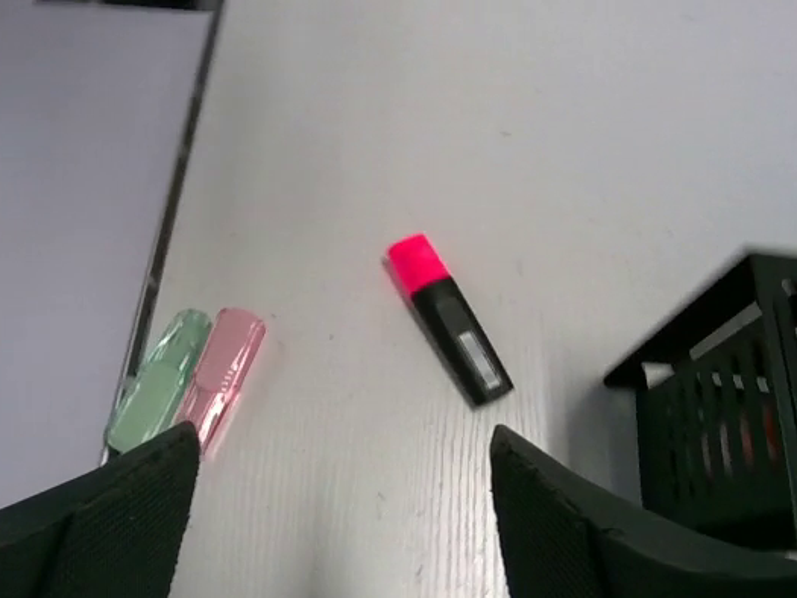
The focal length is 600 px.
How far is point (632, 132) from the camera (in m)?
0.400
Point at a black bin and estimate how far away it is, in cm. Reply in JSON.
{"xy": [746, 466], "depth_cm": 20.9}
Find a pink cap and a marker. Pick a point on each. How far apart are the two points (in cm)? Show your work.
Pink cap: pixel (418, 266), depth ~ 33.4 cm
Marker: pixel (445, 311), depth ~ 32.4 cm
Gap across the image ~ 3.0 cm
Depth gap = 33.4 - 32.4 = 1.0 cm
Distance = sqrt(gap across the image**2 + depth gap**2) = sqrt(3.0**2 + 1.0**2) = 3.2 cm
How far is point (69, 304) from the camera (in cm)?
33.2
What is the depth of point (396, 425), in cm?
31.6
